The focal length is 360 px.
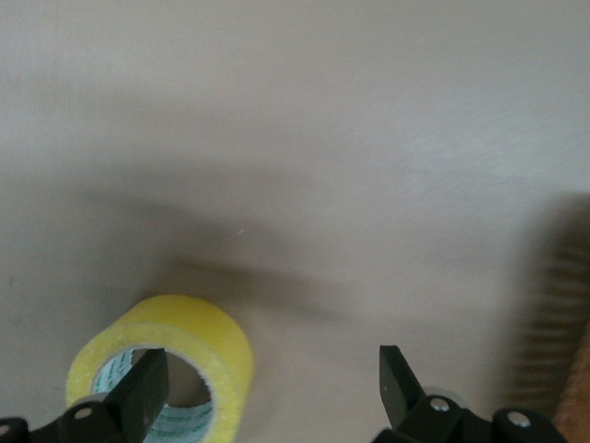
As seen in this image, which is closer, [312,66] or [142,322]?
[142,322]

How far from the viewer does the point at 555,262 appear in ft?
0.776

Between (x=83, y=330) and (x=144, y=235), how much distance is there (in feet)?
0.288

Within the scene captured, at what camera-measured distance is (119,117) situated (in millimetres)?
242

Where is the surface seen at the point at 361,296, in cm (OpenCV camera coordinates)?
(4.6, 5.2, 25.2)

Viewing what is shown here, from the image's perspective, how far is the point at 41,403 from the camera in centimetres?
27.4

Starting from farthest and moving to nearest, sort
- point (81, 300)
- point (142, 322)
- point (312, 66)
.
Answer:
point (81, 300) → point (312, 66) → point (142, 322)

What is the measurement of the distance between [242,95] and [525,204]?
200 mm

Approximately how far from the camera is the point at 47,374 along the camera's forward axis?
27.1 centimetres

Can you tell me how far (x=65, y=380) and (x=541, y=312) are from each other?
34.6cm

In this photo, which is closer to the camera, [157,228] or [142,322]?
[142,322]

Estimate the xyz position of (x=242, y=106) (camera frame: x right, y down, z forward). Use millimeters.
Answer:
(-34, -75, 237)

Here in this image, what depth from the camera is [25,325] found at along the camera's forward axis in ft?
0.873

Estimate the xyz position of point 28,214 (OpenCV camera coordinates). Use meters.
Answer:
(-0.189, -0.005, 0.254)

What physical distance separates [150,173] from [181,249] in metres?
0.056

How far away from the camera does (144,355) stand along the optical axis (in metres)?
0.140

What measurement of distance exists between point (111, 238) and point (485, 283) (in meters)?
0.261

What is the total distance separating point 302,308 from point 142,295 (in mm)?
115

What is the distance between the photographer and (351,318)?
25.4cm

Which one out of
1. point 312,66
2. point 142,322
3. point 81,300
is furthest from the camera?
point 81,300

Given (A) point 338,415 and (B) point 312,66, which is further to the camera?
(A) point 338,415

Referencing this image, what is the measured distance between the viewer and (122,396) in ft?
0.374

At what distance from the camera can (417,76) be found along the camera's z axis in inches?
9.05
